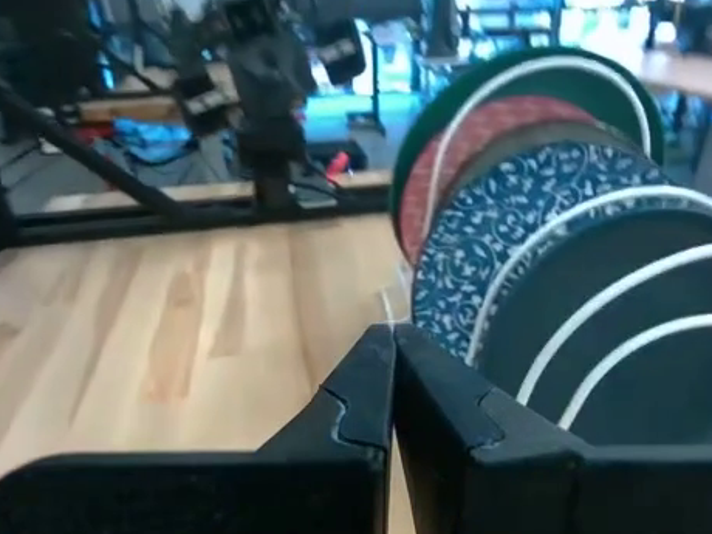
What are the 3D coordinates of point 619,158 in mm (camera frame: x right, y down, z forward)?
(166, -68, 311)

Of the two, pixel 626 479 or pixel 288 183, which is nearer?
pixel 626 479

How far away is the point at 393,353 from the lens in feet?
0.29

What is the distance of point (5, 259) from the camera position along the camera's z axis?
2.109ft

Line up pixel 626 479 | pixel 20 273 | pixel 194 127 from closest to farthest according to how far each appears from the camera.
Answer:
1. pixel 626 479
2. pixel 194 127
3. pixel 20 273

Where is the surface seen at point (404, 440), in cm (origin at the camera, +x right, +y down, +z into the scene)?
(0.9, 3.1, 9.0)

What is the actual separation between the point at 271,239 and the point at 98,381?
29.1cm

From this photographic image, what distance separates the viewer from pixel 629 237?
257mm

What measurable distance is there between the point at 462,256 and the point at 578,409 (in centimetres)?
12.1

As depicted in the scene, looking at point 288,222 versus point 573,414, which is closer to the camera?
point 573,414

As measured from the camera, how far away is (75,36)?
2531 mm

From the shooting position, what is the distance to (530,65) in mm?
383

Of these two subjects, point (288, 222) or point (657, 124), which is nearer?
point (657, 124)

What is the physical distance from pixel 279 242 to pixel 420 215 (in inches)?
11.11

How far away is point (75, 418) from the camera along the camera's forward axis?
392 millimetres

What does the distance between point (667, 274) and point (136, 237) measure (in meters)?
0.63

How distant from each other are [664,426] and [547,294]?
10.8 cm

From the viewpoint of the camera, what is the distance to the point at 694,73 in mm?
2572

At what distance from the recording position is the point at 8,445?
0.37m

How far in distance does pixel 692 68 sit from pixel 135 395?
3281 mm

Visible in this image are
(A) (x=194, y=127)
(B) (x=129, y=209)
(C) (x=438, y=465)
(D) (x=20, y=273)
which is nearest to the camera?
(C) (x=438, y=465)

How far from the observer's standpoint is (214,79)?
18.74 inches

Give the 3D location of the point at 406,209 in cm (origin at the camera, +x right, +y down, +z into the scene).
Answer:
(4.3, -4.9, 42.5)
